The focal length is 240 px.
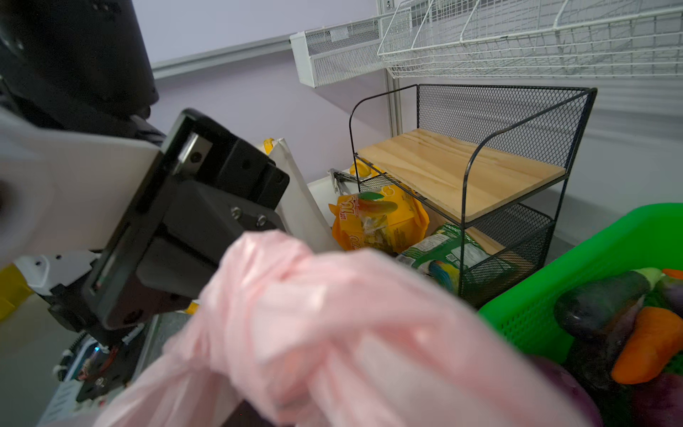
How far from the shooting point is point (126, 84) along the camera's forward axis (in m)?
0.14

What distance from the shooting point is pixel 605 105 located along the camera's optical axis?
342 mm

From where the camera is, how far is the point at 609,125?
0.34 meters

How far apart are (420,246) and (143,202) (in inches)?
13.98

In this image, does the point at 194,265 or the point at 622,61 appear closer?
the point at 194,265

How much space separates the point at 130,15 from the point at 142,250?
123mm

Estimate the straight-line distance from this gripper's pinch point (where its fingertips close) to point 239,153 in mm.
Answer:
105

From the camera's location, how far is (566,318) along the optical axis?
23.7 centimetres

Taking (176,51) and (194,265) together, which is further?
(176,51)

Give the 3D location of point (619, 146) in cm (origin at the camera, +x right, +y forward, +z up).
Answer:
(39.3, 34.2, 7.8)

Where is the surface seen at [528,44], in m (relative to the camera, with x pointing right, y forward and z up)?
(0.197, 0.257, 0.162)

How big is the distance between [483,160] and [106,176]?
0.39 m

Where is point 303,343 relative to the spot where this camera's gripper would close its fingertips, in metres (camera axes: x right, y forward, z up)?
(-0.008, -0.042, 0.022)

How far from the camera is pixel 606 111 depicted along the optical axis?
34.3 cm

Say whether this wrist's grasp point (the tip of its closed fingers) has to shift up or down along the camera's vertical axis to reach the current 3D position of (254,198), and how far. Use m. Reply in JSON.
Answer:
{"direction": "up", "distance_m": 0.054}

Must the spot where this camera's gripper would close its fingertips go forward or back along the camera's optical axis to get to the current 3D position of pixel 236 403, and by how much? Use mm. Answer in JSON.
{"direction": "back", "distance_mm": 20}

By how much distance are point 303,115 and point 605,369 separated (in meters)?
0.72

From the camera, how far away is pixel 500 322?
236 millimetres

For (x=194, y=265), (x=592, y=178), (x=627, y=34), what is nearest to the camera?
(x=194, y=265)

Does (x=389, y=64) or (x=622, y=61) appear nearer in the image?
(x=622, y=61)

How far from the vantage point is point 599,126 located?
0.35 meters

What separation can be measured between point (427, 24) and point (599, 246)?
524 millimetres

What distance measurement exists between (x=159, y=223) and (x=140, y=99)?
0.288 ft

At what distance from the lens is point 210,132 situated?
0.405ft

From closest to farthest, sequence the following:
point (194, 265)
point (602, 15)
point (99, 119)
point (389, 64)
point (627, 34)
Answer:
point (194, 265)
point (99, 119)
point (627, 34)
point (602, 15)
point (389, 64)

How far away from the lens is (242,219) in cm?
11.9

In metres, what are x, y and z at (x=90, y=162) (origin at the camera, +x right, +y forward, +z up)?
(-0.093, 0.087, 0.015)
